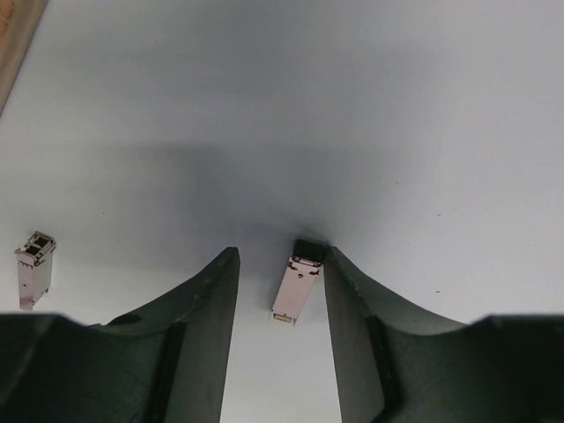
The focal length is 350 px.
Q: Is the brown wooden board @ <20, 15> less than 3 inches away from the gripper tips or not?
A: Nope.
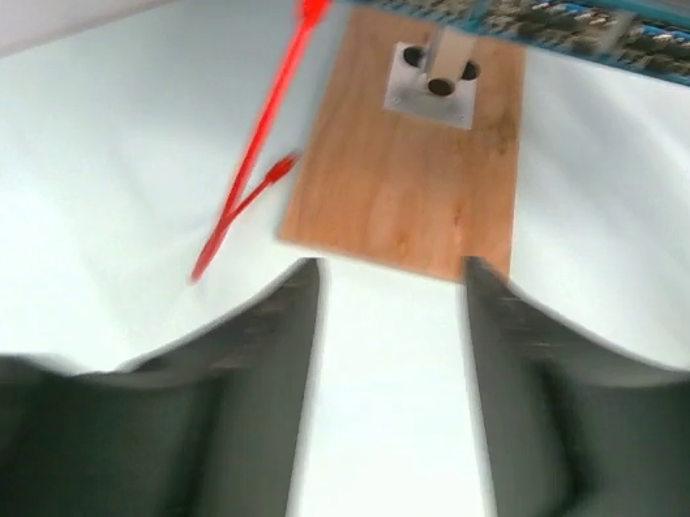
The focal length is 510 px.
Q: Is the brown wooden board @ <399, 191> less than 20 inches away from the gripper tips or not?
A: Yep.
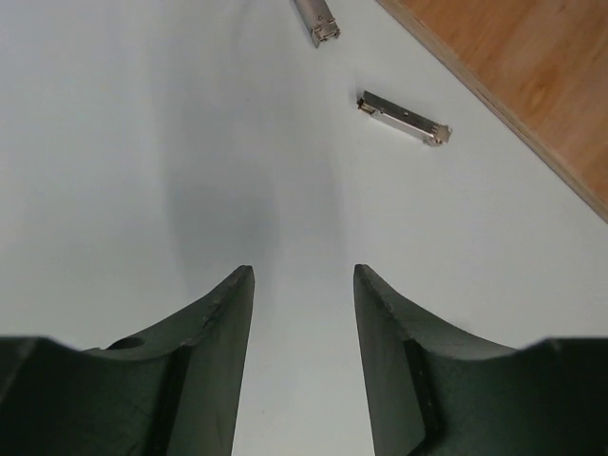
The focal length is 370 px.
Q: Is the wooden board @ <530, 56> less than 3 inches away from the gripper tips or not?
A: Nope.
